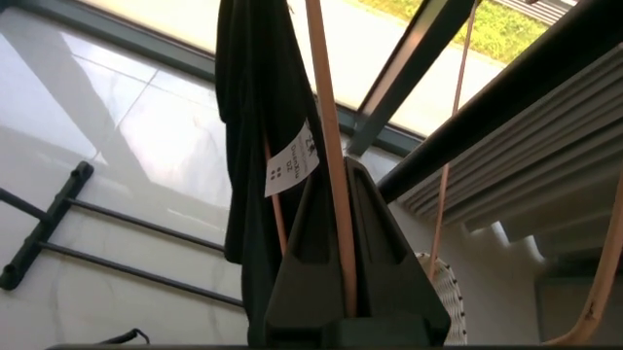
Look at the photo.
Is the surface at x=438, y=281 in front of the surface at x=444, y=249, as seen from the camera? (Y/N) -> Y
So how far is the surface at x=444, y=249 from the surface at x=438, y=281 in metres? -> 0.497m
